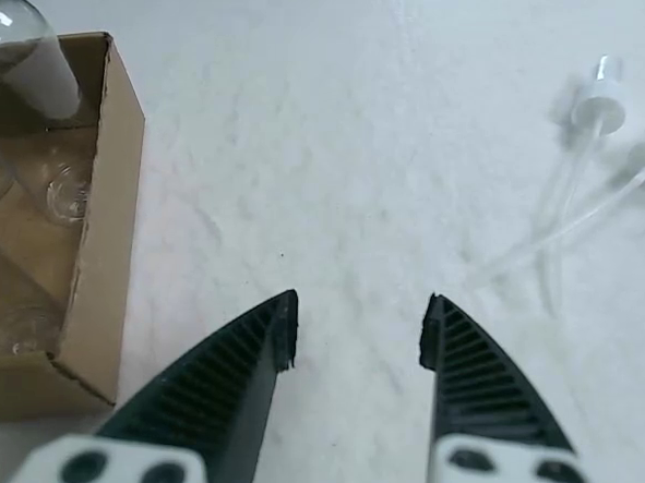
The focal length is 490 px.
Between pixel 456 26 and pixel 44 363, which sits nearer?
pixel 44 363

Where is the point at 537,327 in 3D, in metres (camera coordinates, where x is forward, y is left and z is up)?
(0.210, -0.092, -0.037)

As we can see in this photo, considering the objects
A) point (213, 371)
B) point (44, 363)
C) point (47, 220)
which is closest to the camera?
point (213, 371)

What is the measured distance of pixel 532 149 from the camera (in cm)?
26.4

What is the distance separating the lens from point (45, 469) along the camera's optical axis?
0.072 m

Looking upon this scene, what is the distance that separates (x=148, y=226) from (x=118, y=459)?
0.184 metres

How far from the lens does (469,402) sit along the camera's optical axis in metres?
0.093

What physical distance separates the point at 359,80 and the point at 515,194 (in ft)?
0.389

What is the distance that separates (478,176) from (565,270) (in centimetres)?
6.4

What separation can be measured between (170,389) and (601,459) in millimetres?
166

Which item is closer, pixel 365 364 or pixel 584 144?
pixel 365 364

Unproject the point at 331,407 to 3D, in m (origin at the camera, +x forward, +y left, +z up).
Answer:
(0.194, -0.003, -0.065)

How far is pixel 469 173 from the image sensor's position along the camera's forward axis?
0.257 m

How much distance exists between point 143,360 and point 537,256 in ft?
0.593

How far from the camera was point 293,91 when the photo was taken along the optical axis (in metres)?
0.297

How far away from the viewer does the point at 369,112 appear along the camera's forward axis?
0.932 ft

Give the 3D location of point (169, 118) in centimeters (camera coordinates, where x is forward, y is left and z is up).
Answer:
(28.8, 8.9, 7.2)

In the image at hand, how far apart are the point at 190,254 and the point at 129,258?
0.027 meters

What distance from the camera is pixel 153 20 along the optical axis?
34.4cm

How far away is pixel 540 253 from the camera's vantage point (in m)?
0.229

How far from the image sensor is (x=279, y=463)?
184 mm

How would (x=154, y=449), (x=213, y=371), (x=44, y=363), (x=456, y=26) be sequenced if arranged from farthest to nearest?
1. (x=456, y=26)
2. (x=44, y=363)
3. (x=213, y=371)
4. (x=154, y=449)

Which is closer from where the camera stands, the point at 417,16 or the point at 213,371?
the point at 213,371
